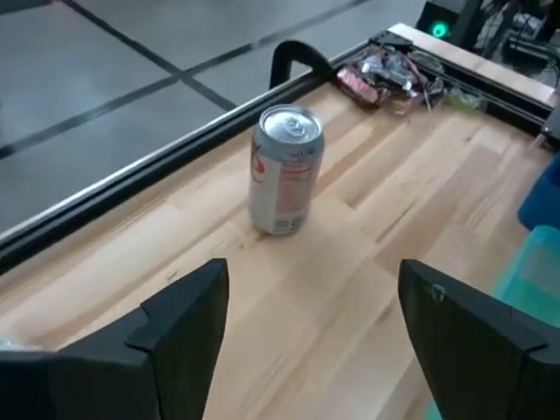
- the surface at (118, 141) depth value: 1778 millimeters
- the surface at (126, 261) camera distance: 363 millimeters
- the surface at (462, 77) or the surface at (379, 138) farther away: the surface at (462, 77)
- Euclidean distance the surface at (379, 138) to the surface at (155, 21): 2632 millimeters
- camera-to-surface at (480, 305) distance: 76 millimeters
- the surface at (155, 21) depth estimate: 2640 millimeters
